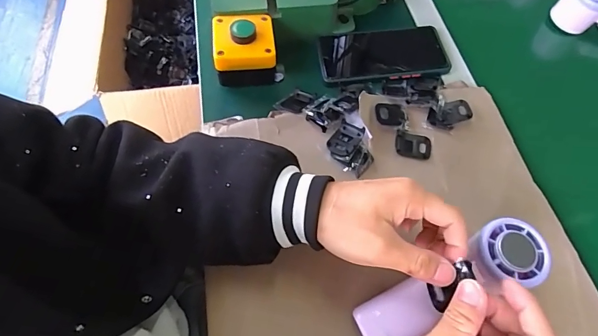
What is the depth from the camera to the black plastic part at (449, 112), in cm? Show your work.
Opposite edges: (427, 121), (470, 108)
Actual size parallel to the image plane ~ 5.2 cm
Size in the image = sqrt((470 - 427)**2 + (121 - 108)**2) = 45 px
Focal length ~ 370 px
Distance from the camera = focal length * actual size / size in the image = 370 * 5.2 / 45 = 42.8 cm
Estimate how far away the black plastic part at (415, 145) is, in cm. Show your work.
Opposite edges: (394, 144), (431, 144)
Actual size parallel to the image plane ~ 4.1 cm
Size in the image = 431 - 394 = 37 px
Distance from the camera = focal length * actual size / size in the image = 370 * 4.1 / 37 = 41.0 cm
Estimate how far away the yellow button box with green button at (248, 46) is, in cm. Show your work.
Opposite edges: (244, 14), (244, 86)
Actual size parallel to the image plane ~ 8.5 cm
Size in the image = 86 - 14 = 72 px
Distance from the camera = focal length * actual size / size in the image = 370 * 8.5 / 72 = 43.7 cm
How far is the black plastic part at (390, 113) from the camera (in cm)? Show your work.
Opposite edges: (375, 114), (406, 114)
Actual size parallel to the image plane ~ 3.5 cm
Size in the image = 406 - 375 = 31 px
Distance from the camera = focal length * actual size / size in the image = 370 * 3.5 / 31 = 41.8 cm
